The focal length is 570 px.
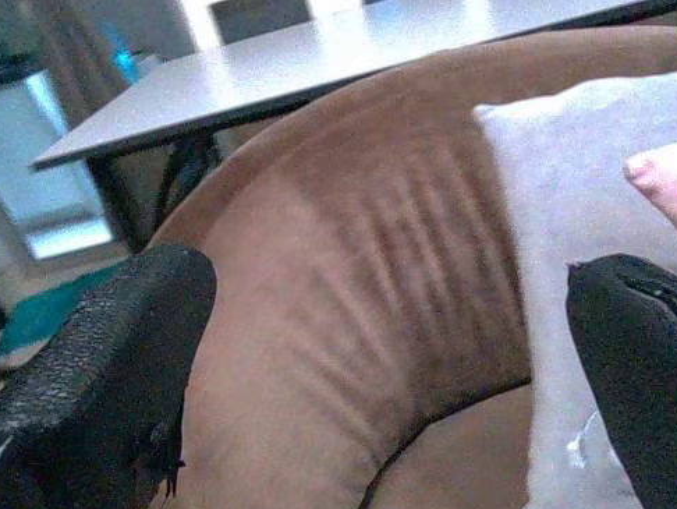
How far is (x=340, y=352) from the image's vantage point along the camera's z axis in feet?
1.920

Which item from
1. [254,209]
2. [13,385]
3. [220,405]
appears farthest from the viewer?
[254,209]

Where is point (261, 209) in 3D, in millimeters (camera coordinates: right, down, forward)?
(-79, -46, 590)

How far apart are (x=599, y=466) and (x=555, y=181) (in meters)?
0.246

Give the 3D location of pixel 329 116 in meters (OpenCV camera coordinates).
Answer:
(-0.010, -0.158, 0.649)

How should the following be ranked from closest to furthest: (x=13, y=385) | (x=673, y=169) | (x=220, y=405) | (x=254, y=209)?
1. (x=13, y=385)
2. (x=673, y=169)
3. (x=220, y=405)
4. (x=254, y=209)

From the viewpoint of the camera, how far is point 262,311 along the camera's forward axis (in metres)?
0.540

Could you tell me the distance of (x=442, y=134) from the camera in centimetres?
62.8

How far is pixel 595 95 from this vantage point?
0.539 meters

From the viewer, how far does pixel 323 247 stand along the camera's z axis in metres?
0.596

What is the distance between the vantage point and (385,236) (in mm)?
615

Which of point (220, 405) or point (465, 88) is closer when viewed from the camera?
point (220, 405)

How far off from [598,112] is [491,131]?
105 millimetres

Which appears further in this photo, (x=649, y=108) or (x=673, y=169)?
(x=649, y=108)

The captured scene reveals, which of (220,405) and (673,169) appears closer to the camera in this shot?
(673,169)

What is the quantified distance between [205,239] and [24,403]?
1.673 ft

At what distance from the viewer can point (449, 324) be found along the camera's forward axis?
2.086ft

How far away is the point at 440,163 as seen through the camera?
0.624m

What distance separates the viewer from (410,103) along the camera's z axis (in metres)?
0.641

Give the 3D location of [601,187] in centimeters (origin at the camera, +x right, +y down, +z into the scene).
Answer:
(23.4, -6.0, 50.1)

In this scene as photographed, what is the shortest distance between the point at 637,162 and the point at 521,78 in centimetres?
31.6

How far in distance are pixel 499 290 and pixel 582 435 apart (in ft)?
0.662

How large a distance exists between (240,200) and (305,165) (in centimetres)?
8.1
